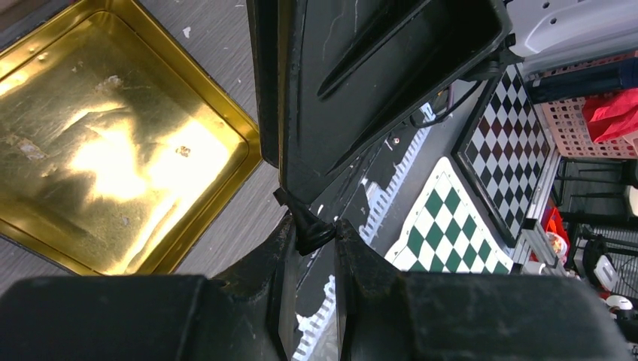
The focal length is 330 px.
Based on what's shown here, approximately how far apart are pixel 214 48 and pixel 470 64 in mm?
281

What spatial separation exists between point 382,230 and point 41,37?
398mm

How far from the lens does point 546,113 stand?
0.743m

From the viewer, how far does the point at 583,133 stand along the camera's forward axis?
0.733 metres

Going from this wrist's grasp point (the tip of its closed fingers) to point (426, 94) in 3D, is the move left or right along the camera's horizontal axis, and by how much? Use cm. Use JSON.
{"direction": "right", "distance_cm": 3.5}

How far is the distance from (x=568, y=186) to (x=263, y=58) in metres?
3.790

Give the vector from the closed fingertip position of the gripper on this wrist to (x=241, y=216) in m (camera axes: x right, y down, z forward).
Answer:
(-0.077, 0.017, 0.182)

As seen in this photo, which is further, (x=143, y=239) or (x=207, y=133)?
(x=207, y=133)

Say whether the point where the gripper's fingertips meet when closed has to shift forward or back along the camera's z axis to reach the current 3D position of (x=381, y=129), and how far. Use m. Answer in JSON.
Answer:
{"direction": "back", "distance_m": 0.046}

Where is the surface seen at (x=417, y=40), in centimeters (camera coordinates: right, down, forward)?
(3.0, -4.3, 9.8)

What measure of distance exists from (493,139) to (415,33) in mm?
584

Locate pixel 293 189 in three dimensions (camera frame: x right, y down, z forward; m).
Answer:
(-0.008, 0.002, 0.106)

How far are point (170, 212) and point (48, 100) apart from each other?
12.2cm

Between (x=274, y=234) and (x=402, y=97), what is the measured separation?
0.062 meters

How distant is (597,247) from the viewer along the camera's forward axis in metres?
2.876

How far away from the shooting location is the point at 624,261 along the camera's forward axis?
277.1 centimetres

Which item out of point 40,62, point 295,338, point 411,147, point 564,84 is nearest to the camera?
point 40,62

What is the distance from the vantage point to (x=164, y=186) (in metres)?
0.286

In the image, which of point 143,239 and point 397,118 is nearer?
point 397,118

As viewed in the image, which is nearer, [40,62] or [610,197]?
[40,62]

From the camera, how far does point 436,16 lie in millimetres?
96

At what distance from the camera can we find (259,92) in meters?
0.119

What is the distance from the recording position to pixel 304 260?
377mm

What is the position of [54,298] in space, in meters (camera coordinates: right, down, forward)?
(-0.026, 0.012, 0.032)

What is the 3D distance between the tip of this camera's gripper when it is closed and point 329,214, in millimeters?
248

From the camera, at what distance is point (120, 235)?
267mm

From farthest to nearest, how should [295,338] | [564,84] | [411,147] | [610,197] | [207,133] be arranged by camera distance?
[610,197]
[564,84]
[411,147]
[295,338]
[207,133]
